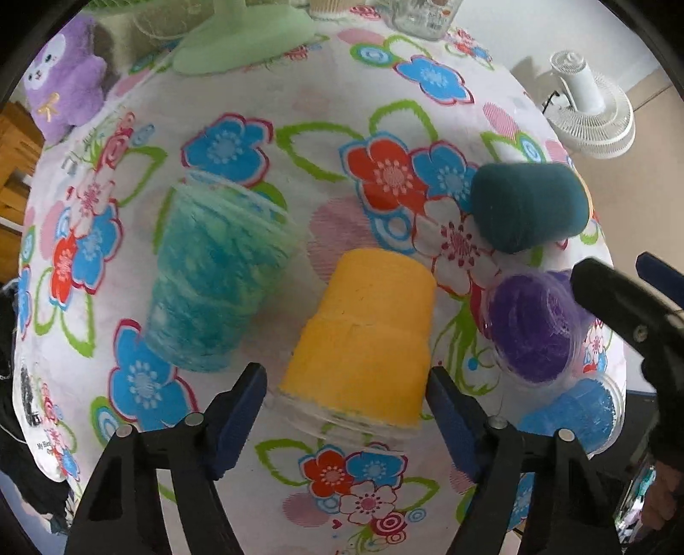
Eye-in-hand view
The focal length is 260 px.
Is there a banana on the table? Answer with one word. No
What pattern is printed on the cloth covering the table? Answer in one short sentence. It has colourful flowers and leaves on a white background.
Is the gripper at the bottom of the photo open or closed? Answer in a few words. The gripper is open.
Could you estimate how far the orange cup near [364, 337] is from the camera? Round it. That's 10 cm.
